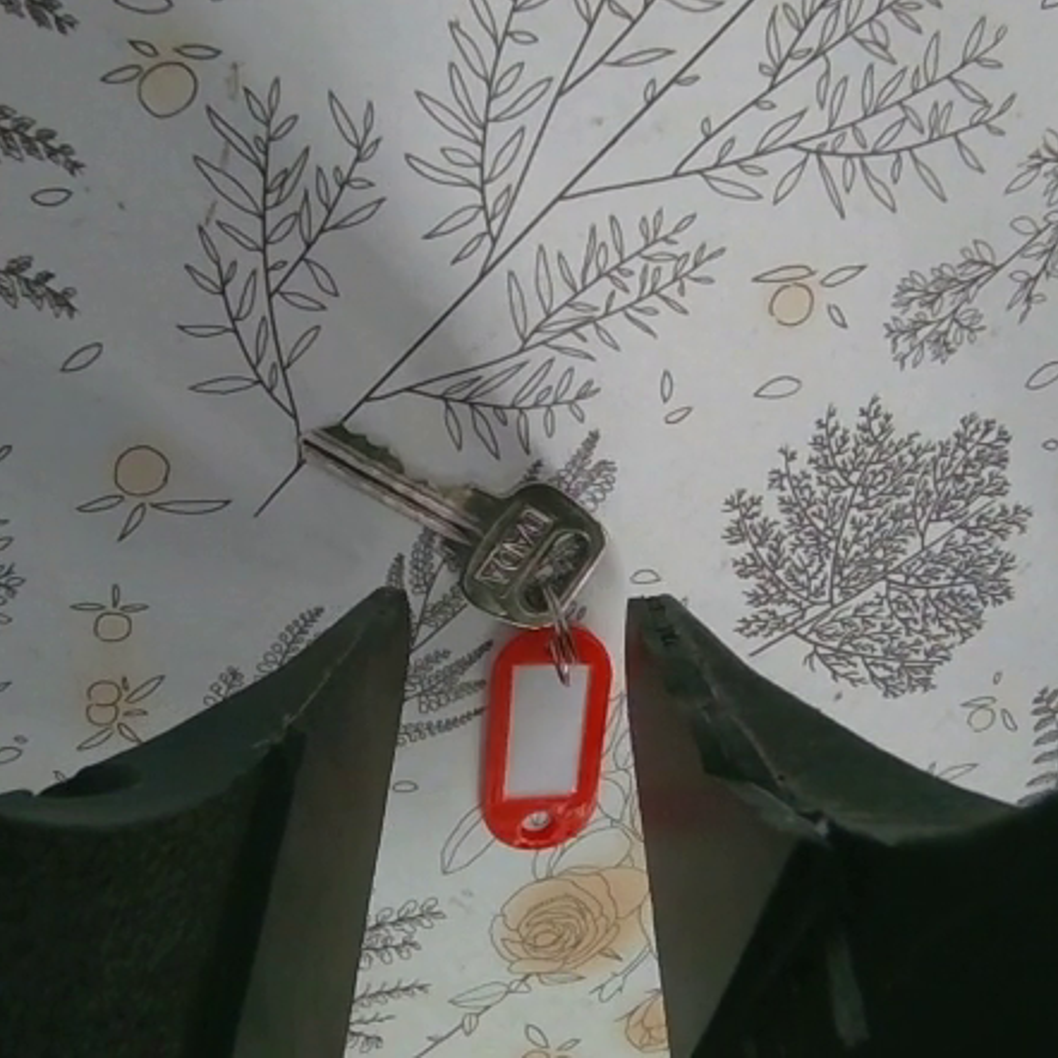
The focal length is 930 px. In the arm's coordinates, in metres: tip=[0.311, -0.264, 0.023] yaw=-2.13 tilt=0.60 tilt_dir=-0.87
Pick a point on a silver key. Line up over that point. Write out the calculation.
Silver key: at (532, 544)
Going straight down, the gripper lands at: (497, 583)
Gap right in the image ≈ 0.007 m
Gap up in the image ≈ 0.006 m
Image right, in the arm's axes = (cos(yaw), sin(yaw)) = (cos(-2.13), sin(-2.13)) = (-0.531, -0.848)
Image up, in the arm's axes = (-sin(yaw), cos(yaw)) = (0.848, -0.531)
Move = gap right · image right + gap up · image up = 0.007 · (-0.531, -0.848) + 0.006 · (0.848, -0.531) = (0.001, -0.009) m
Goal = tip + move = (0.311, -0.264) + (0.001, -0.009) = (0.312, -0.273) m
Distance to move = √(0.001² + (-0.009)²) = 0.009 m
Lined up before moving (within 0.02 m)? 0.009 < 0.02, so yes
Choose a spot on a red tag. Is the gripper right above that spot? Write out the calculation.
Red tag: at (542, 805)
Going straight down, the gripper lands at: (497, 583)
Gap right in the image ≈ 0.009 m
Gap up in the image ≈ -0.048 m
Image right, in the arm's axes = (cos(yaw), sin(yaw)) = (cos(-2.13), sin(-2.13)) = (-0.531, -0.848)
Image up, in the arm's axes = (-sin(yaw), cos(yaw)) = (0.848, -0.531)
Move = gap right · image right + gap up · image up = 0.009 · (-0.531, -0.848) + (-0.048) · (0.848, -0.531) = (-0.045, 0.018) m
Goal = tip + move = (0.311, -0.264) + (-0.045, 0.018) = (0.266, -0.246) m
Distance to move = √((-0.045)² + 0.018²) = 0.048 m
Lined up (within 0.02 m)? 0.048 ≥ 0.02, so no
